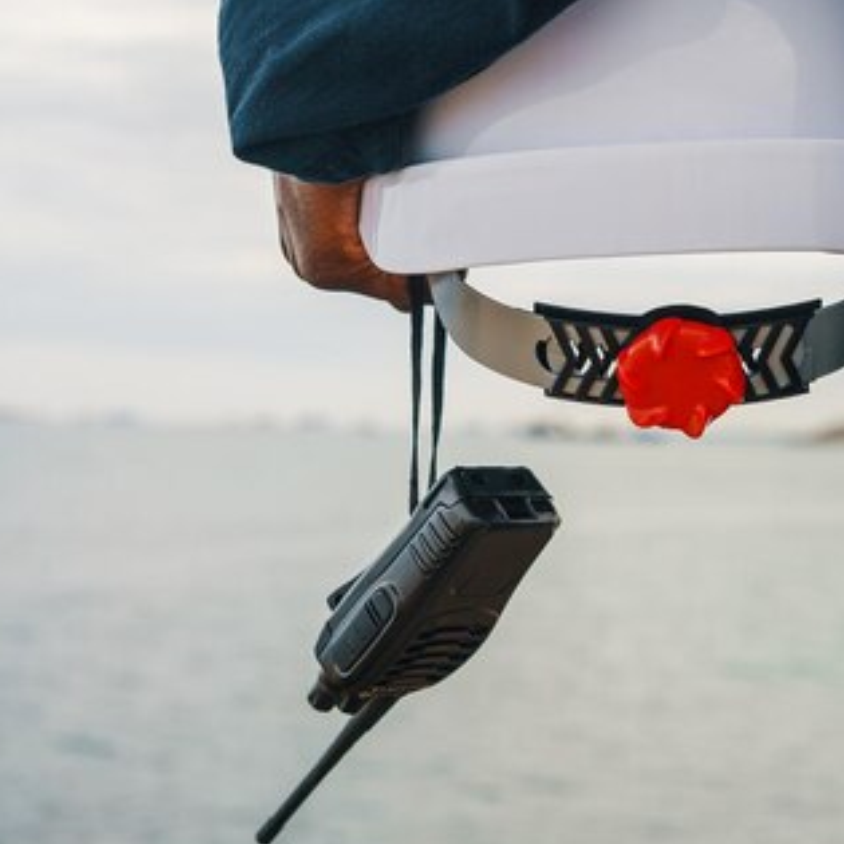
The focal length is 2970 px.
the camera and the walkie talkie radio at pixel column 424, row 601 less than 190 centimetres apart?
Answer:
Yes
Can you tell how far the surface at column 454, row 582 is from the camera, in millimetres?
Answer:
Around 1155 millimetres
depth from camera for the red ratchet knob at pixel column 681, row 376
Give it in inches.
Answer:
Around 42.1 inches
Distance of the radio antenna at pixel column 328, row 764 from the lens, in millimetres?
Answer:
Around 1246 millimetres
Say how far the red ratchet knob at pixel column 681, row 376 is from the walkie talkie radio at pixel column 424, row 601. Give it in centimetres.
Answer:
Around 15.6 centimetres
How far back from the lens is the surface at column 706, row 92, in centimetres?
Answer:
Around 105.5 centimetres
